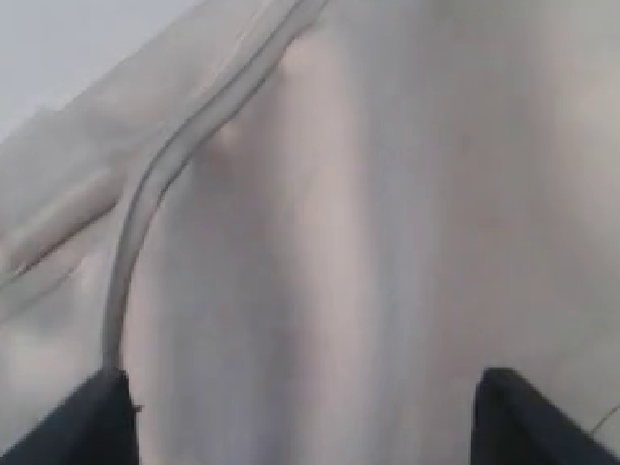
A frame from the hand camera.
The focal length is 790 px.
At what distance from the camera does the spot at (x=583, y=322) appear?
32.5 cm.
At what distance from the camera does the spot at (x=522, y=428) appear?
9.8 cm.
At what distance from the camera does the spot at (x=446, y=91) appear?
34.4 cm.
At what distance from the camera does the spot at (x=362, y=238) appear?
31.7 cm.
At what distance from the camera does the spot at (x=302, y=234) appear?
31.8 cm.
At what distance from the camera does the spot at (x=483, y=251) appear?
32.9 cm.
